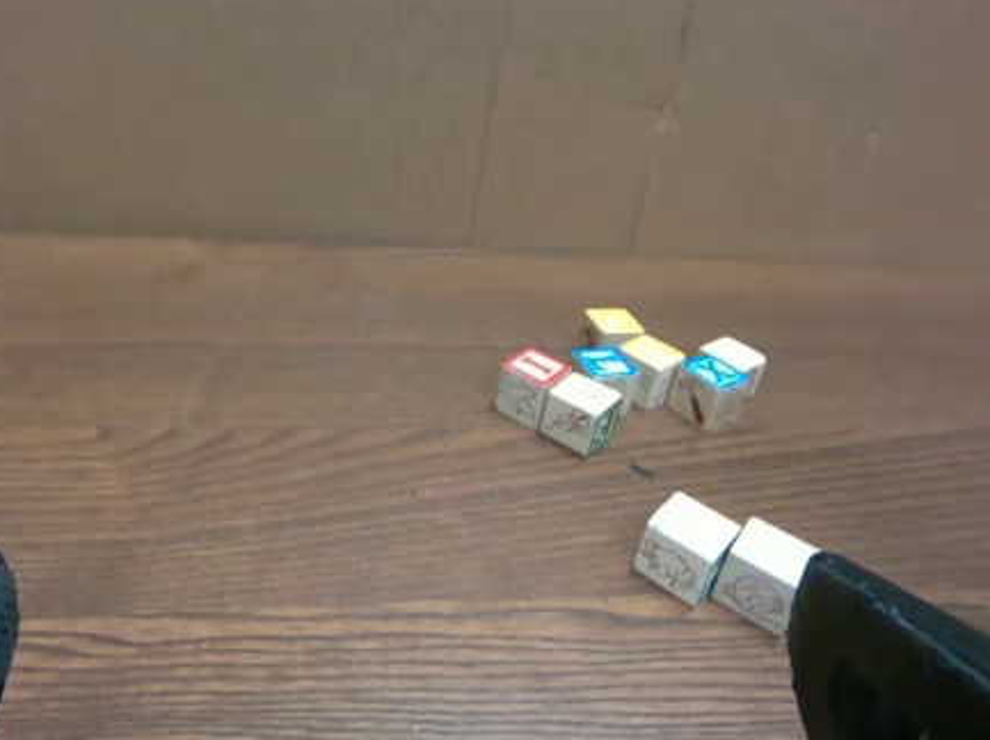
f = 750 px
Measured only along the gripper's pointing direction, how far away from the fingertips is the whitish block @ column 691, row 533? 17.4 cm along the approach axis.
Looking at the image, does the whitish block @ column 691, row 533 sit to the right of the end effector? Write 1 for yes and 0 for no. 1
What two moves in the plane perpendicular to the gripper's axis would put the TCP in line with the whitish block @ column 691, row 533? Move 12.8 cm right and 14.3 cm down.
